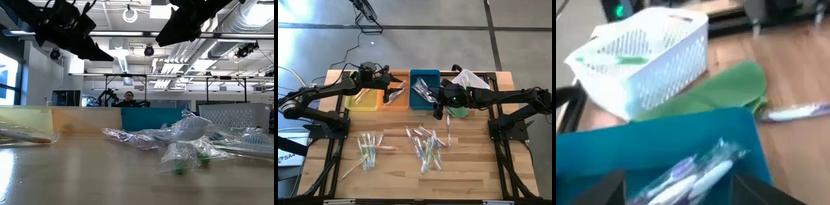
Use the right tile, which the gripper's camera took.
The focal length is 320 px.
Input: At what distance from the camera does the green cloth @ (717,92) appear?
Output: Somewhere near 482 mm.
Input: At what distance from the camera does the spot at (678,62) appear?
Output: Somewhere near 480 mm.
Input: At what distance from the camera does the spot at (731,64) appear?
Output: Somewhere near 557 mm.
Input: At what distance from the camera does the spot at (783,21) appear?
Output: Somewhere near 619 mm.
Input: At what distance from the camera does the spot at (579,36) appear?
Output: Somewhere near 3253 mm.
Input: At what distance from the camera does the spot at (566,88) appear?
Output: Somewhere near 518 mm.
